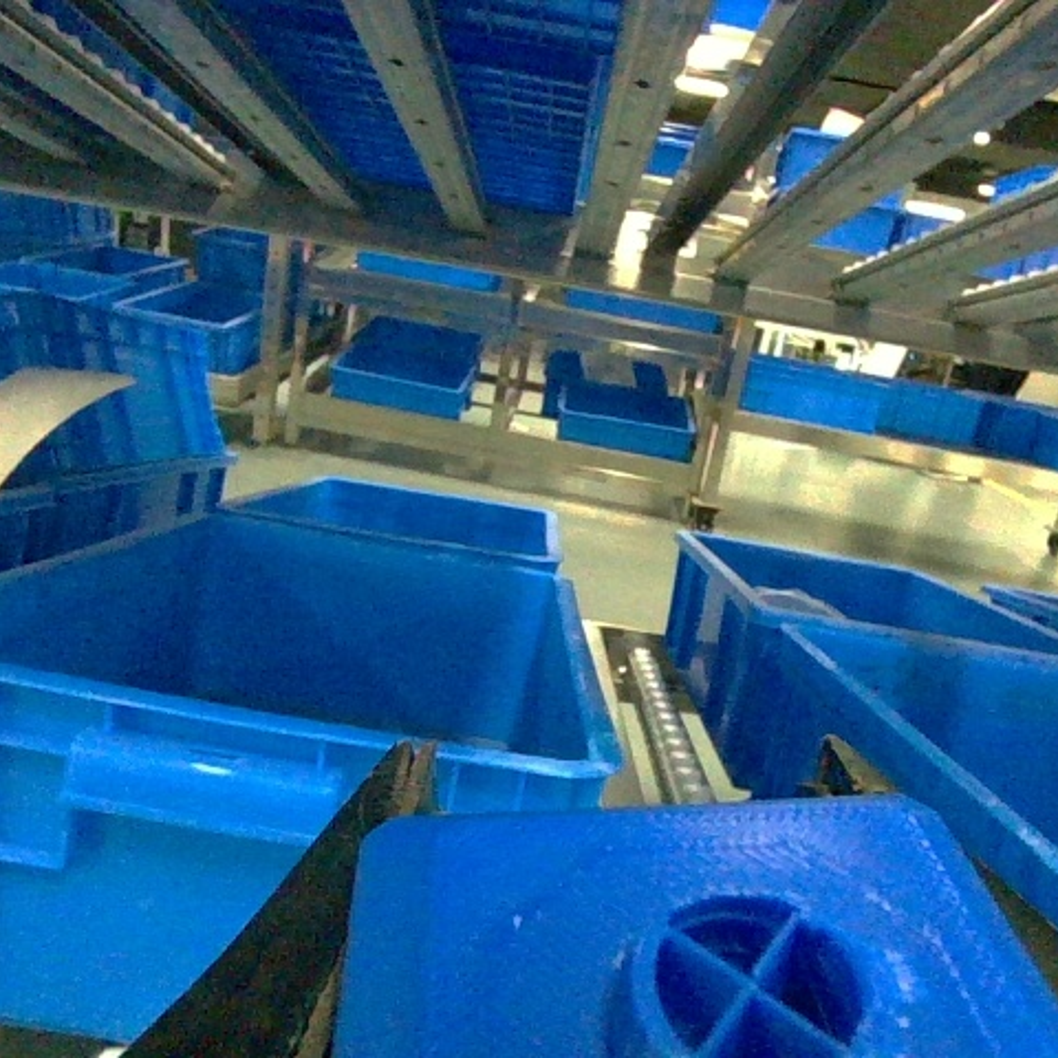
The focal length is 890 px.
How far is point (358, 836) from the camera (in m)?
0.070
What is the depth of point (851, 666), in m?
0.740
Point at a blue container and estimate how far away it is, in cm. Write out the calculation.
Pixel: (803, 926)
Endpoints: (351, 927), (1008, 927)
Size in the image = 1008 − 351 = 657 px
Real size ≈ 4.5 cm
Depth = focal length × real size / size in the image = 890 × 4.5 / 657 = 6.1 cm
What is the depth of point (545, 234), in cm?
103.0
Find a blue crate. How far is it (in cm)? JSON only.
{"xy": [98, 759], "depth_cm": 32.9}
